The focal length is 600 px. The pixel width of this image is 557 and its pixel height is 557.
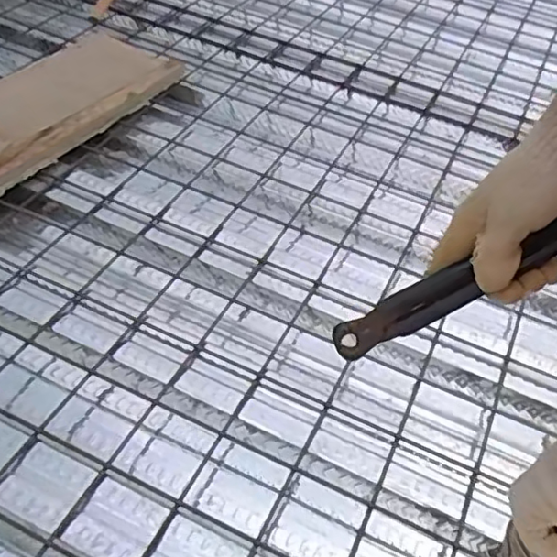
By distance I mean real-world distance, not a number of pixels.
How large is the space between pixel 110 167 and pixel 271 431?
3.190ft

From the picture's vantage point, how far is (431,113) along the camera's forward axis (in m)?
1.939

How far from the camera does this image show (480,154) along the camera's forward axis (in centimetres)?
178.5

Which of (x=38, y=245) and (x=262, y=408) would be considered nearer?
(x=262, y=408)

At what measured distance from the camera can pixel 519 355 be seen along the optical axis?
4.265ft

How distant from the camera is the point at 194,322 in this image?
140.7cm

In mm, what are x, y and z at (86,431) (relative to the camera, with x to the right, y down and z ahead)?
(-371, 296, 1191)

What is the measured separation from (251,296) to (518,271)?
0.957m

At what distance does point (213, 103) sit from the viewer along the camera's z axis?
1.916m

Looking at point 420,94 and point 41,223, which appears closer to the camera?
point 41,223

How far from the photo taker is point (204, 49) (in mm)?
2163

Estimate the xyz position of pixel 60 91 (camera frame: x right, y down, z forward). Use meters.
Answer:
(-0.614, -0.531, 1.748)

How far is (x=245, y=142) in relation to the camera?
1817 mm

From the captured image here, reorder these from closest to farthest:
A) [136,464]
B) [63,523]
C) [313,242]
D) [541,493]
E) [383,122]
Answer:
[541,493] → [63,523] → [136,464] → [313,242] → [383,122]

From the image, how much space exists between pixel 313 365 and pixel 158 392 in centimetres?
34.1

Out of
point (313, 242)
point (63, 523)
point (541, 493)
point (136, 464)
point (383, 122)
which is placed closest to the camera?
point (541, 493)

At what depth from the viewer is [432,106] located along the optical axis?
196.0 cm

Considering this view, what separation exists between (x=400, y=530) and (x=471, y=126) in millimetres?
1316

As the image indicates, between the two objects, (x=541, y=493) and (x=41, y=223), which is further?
(x=41, y=223)

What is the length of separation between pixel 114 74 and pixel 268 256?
82.8cm

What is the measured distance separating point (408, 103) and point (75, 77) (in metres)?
1.044

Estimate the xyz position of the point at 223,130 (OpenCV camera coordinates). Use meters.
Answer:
(-0.167, -0.451, 1.855)

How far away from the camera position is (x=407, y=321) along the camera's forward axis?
1.706 feet
